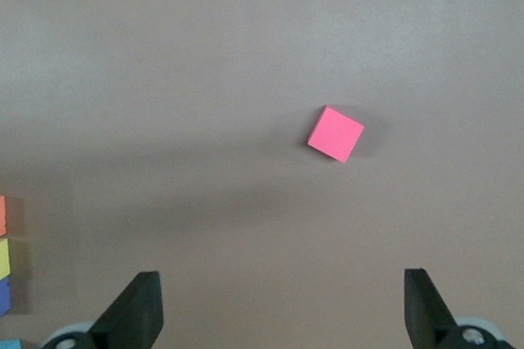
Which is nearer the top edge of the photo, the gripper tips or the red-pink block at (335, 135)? The red-pink block at (335, 135).
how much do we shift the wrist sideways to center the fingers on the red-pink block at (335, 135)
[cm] Right: 4.9cm.
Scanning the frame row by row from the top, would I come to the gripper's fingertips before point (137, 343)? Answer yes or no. Yes.
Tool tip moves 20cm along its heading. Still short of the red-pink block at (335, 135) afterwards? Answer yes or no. Yes.
